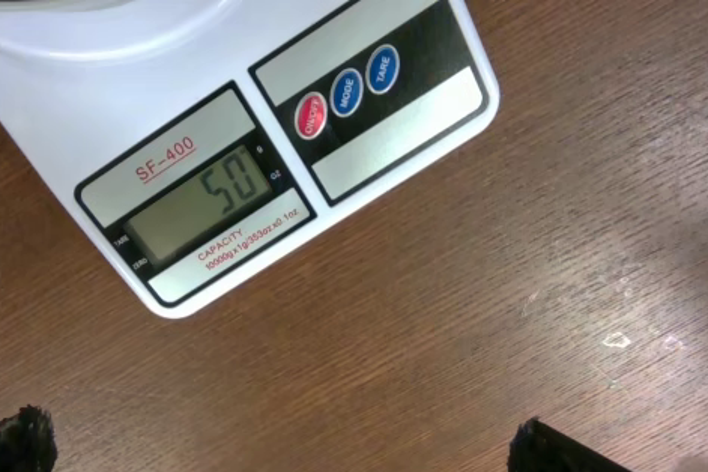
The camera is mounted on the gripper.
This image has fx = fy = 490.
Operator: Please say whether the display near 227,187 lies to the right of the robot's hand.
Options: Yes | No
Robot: No
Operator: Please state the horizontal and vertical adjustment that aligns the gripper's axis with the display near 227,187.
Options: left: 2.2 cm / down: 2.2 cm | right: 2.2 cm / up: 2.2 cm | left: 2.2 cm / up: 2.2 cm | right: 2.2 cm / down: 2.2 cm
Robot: left: 2.2 cm / up: 2.2 cm
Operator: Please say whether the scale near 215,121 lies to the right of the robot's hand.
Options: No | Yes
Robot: No
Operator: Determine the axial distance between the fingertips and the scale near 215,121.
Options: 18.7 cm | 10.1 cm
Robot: 10.1 cm
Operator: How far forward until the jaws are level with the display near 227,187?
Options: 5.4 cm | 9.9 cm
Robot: 9.9 cm
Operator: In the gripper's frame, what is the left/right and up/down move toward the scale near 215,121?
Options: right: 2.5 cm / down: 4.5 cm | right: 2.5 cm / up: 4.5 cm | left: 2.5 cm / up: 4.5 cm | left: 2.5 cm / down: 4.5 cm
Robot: left: 2.5 cm / up: 4.5 cm
